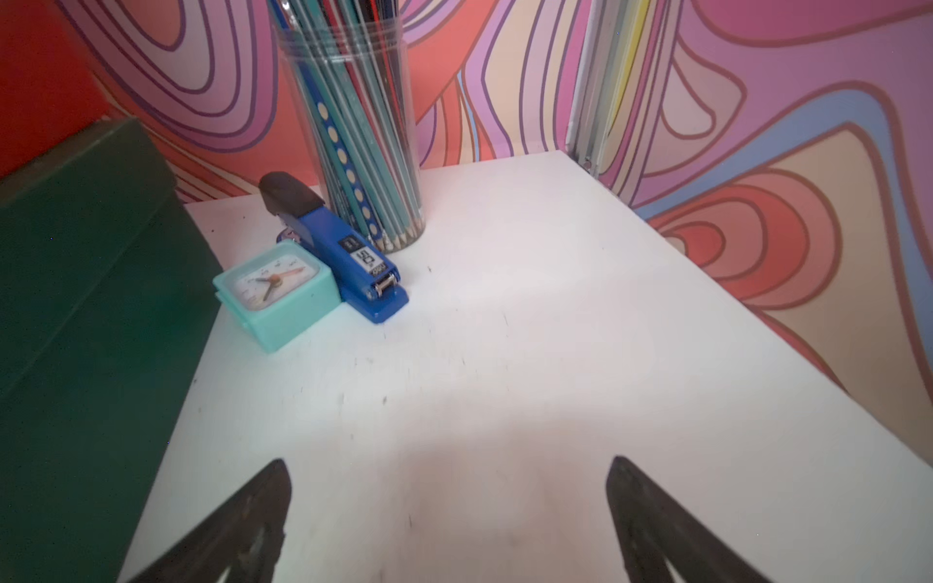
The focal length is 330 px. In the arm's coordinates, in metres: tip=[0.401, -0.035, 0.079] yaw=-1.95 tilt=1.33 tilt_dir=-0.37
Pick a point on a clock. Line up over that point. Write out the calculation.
Clock: pixel (275, 292)
Going straight down, the gripper lands at: (458, 548)
Gap right in the image ≈ -0.118 m
Gap up in the image ≈ 0.123 m
Image right, in the arm's axes = (cos(yaw), sin(yaw)) = (cos(-1.95), sin(-1.95)) = (-0.370, -0.929)
Image up, in the arm's axes = (-sin(yaw), cos(yaw)) = (0.929, -0.370)
Move = gap right * image right + gap up * image up = -0.118 * (-0.370, -0.929) + 0.123 * (0.929, -0.370) = (0.158, 0.064) m
Goal = tip + move = (0.401, -0.035) + (0.158, 0.064) = (0.559, 0.029) m
Distance to move = sqrt(0.158^2 + 0.064^2) = 0.170 m
Lined up already (within 0.02 m)? 0.170 >= 0.02, so no
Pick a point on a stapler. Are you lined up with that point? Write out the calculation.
Stapler: pixel (353, 253)
Going straight down, the gripper lands at: (458, 548)
Gap right in the image ≈ -0.068 m
Gap up in the image ≈ 0.143 m
Image right, in the arm's axes = (cos(yaw), sin(yaw)) = (cos(-1.95), sin(-1.95)) = (-0.370, -0.929)
Image up, in the arm's axes = (-sin(yaw), cos(yaw)) = (0.929, -0.370)
Move = gap right * image right + gap up * image up = -0.068 * (-0.370, -0.929) + 0.143 * (0.929, -0.370) = (0.158, 0.010) m
Goal = tip + move = (0.401, -0.035) + (0.158, 0.010) = (0.559, -0.025) m
Distance to move = sqrt(0.158^2 + 0.010^2) = 0.158 m
Lined up (within 0.02 m)? 0.158 >= 0.02, so no
